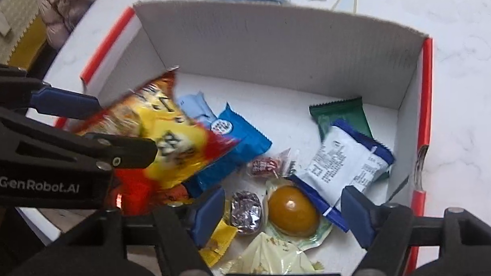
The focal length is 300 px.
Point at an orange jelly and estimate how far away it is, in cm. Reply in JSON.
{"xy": [291, 209], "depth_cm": 22.7}
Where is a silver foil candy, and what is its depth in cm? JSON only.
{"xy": [246, 212], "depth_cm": 22.7}
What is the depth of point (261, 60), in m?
0.289
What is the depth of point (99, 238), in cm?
7.3
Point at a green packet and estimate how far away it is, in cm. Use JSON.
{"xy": [339, 113], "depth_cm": 28.5}
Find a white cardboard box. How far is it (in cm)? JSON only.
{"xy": [269, 42], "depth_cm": 26.4}
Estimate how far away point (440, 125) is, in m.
0.280
